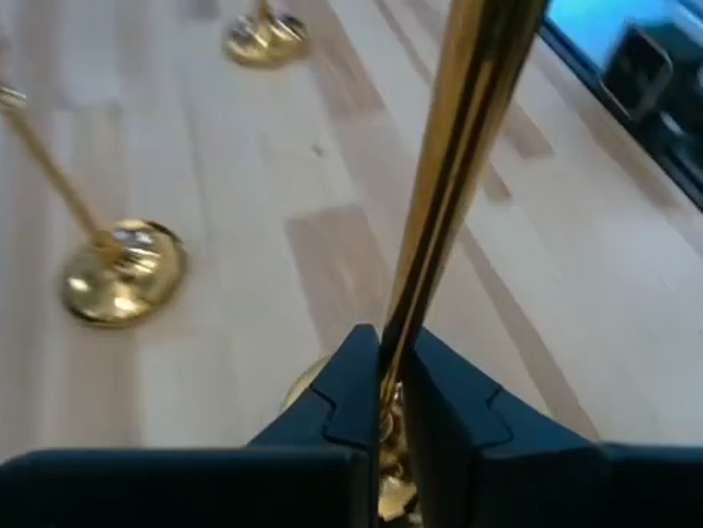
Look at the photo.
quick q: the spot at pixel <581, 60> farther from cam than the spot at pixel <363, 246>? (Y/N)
Y
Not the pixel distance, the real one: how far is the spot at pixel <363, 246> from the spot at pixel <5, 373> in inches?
7.8
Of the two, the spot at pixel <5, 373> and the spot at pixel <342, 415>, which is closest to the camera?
spot at pixel <342, 415>
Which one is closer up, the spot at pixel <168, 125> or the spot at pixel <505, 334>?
spot at pixel <505, 334>
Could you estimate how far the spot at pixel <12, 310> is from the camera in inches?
10.6
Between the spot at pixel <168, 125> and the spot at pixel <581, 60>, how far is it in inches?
12.4
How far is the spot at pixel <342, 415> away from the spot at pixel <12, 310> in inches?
10.8
